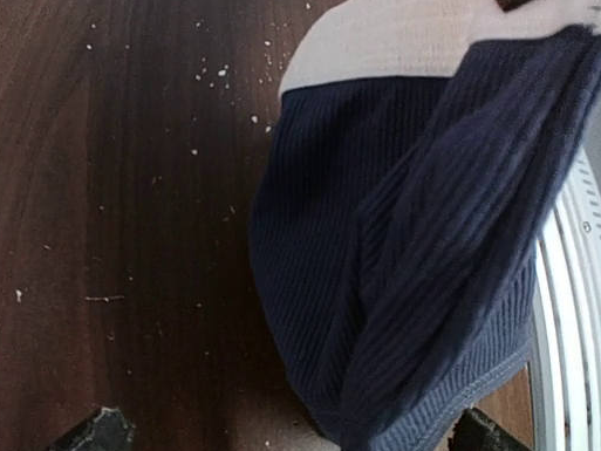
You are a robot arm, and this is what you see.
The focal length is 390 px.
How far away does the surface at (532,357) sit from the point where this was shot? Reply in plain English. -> The surface at (532,357) lies at roughly 21.8 cm from the camera.
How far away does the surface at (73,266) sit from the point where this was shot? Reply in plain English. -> The surface at (73,266) lies at roughly 16.4 cm from the camera.
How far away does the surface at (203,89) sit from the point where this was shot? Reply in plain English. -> The surface at (203,89) lies at roughly 22.0 cm from the camera.
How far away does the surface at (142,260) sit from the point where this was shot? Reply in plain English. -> The surface at (142,260) lies at roughly 17.5 cm from the camera.
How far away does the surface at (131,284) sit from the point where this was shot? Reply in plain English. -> The surface at (131,284) lies at roughly 17.0 cm from the camera.
